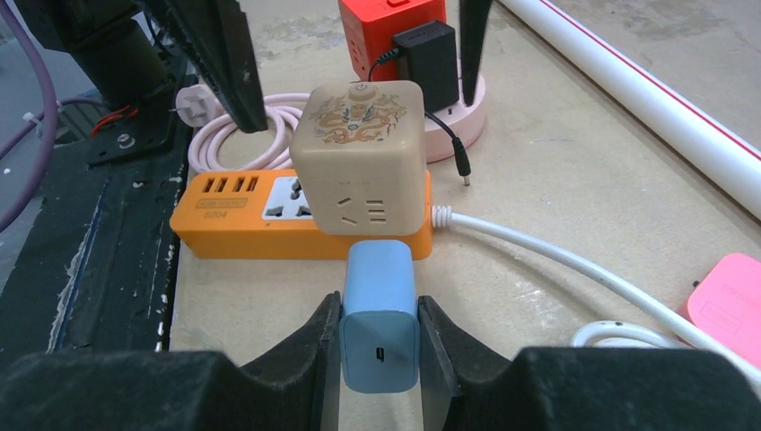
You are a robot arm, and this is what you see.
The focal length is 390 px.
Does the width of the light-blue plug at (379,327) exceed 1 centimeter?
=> Yes.
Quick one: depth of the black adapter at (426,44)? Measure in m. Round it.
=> 0.23 meters from the camera.
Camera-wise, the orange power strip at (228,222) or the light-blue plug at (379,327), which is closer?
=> Should be the light-blue plug.
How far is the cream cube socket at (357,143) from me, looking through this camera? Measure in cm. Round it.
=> It's 16 centimeters away.
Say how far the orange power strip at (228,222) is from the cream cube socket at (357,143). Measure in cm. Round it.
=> Looks like 11 centimeters.
